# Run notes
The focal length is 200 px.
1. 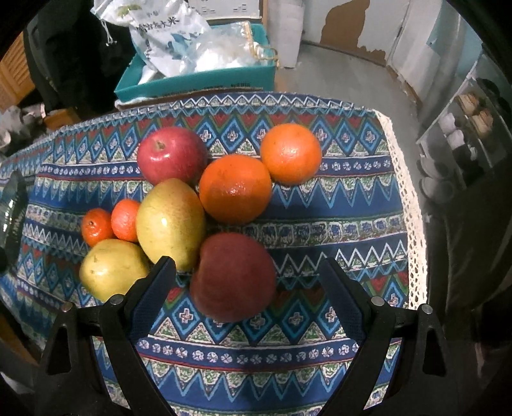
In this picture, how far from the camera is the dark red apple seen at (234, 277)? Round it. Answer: approximately 12 centimetres
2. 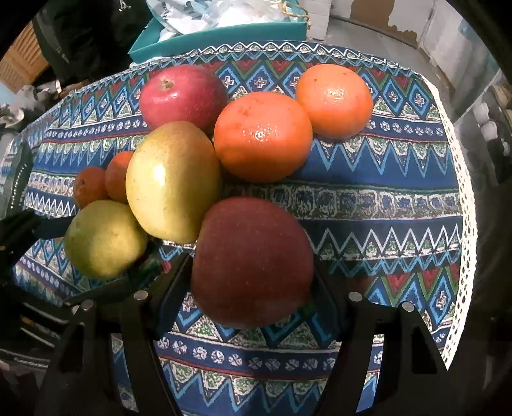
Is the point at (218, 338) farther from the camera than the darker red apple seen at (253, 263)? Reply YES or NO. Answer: YES
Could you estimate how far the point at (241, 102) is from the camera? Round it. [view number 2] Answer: approximately 11 centimetres
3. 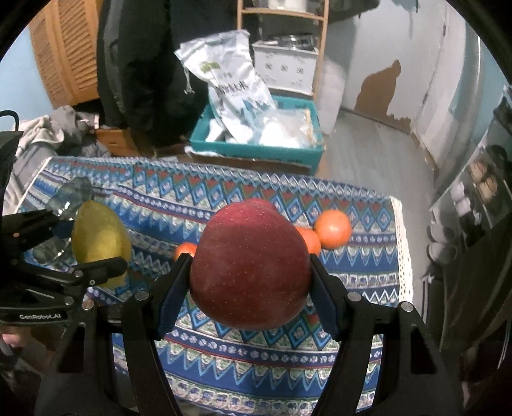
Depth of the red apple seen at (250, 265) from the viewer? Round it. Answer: approximately 8 centimetres
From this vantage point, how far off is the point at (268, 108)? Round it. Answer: approximately 56 centimetres
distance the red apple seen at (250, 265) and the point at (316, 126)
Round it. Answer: approximately 53 centimetres
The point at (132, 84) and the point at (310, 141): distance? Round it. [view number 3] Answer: approximately 55 centimetres
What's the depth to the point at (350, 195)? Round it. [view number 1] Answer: approximately 20 centimetres
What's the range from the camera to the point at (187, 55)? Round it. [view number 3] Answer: approximately 38 centimetres
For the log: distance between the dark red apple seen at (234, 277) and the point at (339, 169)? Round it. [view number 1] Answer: approximately 17 centimetres
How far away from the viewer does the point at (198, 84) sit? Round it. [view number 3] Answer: approximately 49 centimetres
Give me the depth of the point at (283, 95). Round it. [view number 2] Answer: approximately 11 centimetres
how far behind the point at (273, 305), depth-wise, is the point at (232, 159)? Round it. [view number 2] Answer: approximately 4 centimetres
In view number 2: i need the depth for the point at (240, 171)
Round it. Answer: approximately 12 centimetres
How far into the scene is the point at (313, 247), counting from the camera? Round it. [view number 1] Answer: approximately 19 centimetres
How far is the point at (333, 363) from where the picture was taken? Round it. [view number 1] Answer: approximately 14 centimetres
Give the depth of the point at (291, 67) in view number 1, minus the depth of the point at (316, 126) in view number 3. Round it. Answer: 34 centimetres
